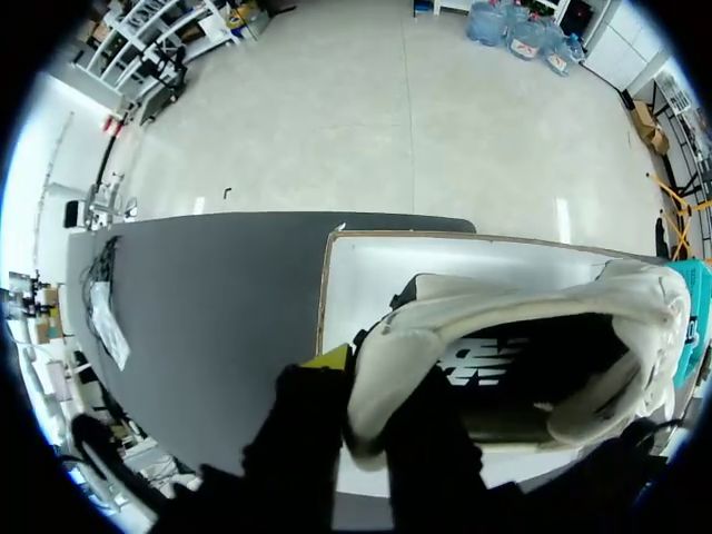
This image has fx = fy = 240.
(1) Report the depth value at the spot at [477, 198].
[a] 198.5 centimeters [b] 101.6 centimeters [c] 51.9 centimeters [d] 26.6 centimeters
Solution: b
(2) Give the 3D distance separating the spot at [477, 198] and the spot at [245, 108].
[a] 164.9 centimeters [b] 86.5 centimeters
Solution: a
(3) depth of the spot at [254, 178]
[a] 121.2 centimeters [b] 65.9 centimeters [c] 222.8 centimeters [d] 409.7 centimeters
Solution: a
(4) Work out how far the spot at [183, 188] is from the camera's viewpoint.
[a] 250.1 centimeters [b] 70.5 centimeters [c] 132.8 centimeters [d] 470.8 centimeters
Solution: c
(5) Find the distance between the spot at [378, 156] and the camera.
[a] 34.8 centimeters [b] 196.4 centimeters [c] 62.0 centimeters [d] 110.3 centimeters
Solution: d
(6) I'd like the distance from the camera to the spot at [245, 108].
[a] 242.5 centimeters [b] 128.3 centimeters
Solution: b
